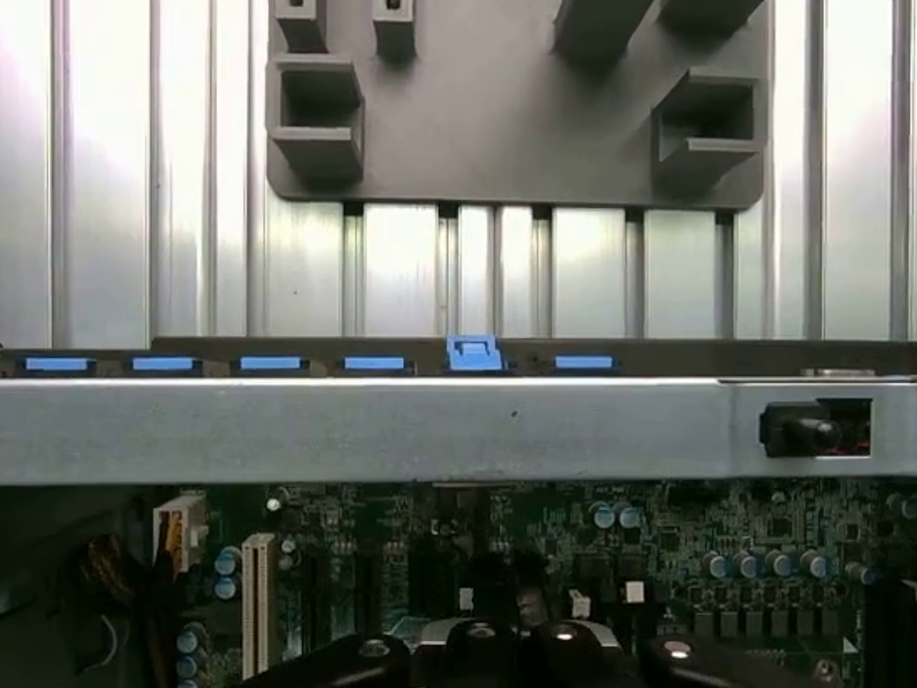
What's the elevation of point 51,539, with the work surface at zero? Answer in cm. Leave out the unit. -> 8.9
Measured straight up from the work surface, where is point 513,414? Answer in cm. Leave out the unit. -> 17.3
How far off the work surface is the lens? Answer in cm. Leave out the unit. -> 27.9
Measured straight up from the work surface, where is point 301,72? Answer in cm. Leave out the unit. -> 4.2
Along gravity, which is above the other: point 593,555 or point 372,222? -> point 593,555
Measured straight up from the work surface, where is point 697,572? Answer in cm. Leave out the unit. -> 2.0
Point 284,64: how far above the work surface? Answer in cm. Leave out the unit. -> 4.5
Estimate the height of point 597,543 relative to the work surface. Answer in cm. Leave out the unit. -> 2.1
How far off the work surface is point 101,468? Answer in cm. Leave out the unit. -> 17.3
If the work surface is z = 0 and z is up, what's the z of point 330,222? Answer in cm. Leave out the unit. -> 0.0
